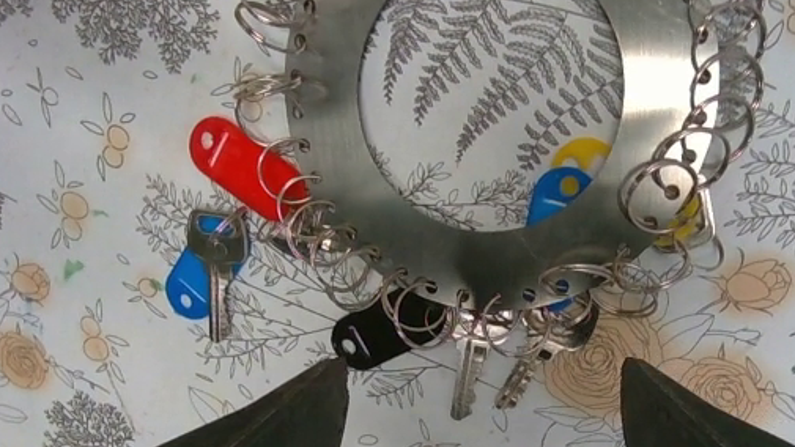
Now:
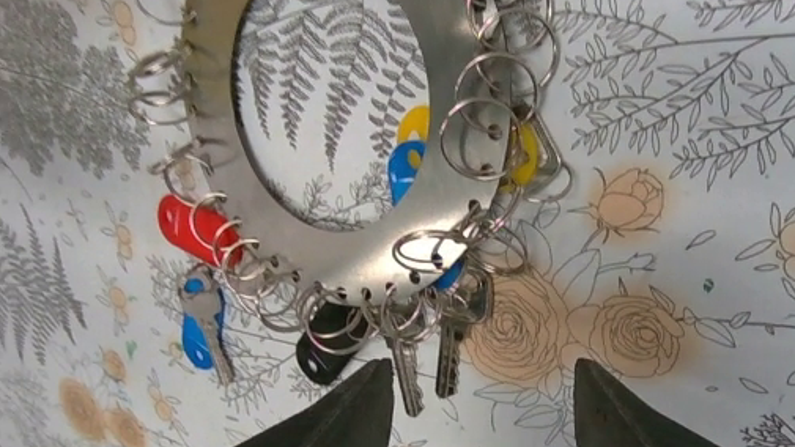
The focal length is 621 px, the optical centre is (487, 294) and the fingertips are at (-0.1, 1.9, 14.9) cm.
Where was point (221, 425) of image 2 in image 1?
[184, 382]
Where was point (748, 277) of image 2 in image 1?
out of view
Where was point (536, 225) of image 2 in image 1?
[663, 279]
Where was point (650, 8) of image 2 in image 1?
out of view
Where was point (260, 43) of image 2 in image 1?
[420, 5]
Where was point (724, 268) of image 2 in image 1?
out of view
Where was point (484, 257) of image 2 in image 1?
[599, 292]
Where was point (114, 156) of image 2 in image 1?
[142, 46]
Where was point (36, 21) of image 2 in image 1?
out of view
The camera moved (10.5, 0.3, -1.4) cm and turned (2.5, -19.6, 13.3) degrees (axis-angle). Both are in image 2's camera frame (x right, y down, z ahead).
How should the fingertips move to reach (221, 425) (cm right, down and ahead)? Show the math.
In image 1: (184, 382)
Lens distortion: small
Without the rotation = (184, 382) rotated by (-2.5, 19.6, -13.3) degrees = (442, 439)
Shift in x = 442 - 221 = 221 px
Pixels from centre = 442 - 487 = -45 px
Depth = (focal length × move right - pixels from centre × move ahead) / shift = (621 × 10.5 - (-45) × (-1.4)) / 221 = (6520.5 - 63) / 221 = 6457.5 / 221 = 29.2 cm
Right of the camera = (x - centre x) × depth / focal length = (221 - 487) × 29.2 / 621 = -12.5 cm
Down from the camera = (y - centre y) × depth / focal length = (425 - 294) × 29.2 / 621 = 6.2 cm
From the fingertips = (right, down, depth) - fingertips = (-12.5, 6.2, 29.2) - (-0.1, 1.9, 14.9) = (-12.4, 4.3, 14.3) cm
Is that point where the fingertips would close? no
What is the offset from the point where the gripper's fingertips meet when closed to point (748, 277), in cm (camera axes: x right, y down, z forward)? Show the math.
In image 1: out of view, so can't triangulate
Estimated depth ≈ 16.2 cm
Right of the camera = (x - centre x) × depth / focal length = (748 - 487) × 16.2 / 621 = 6.8 cm
Down from the camera = (y - centre y) × depth / focal length = (277 - 294) × 16.2 / 621 = -0.4 cm
From the fingertips = (right, down, depth) - fingertips = (6.8, -0.4, 16.2) - (-0.1, 1.9, 14.9) = (6.9, -2.3, 1.3) cm
Is that point where the fingertips would close? no
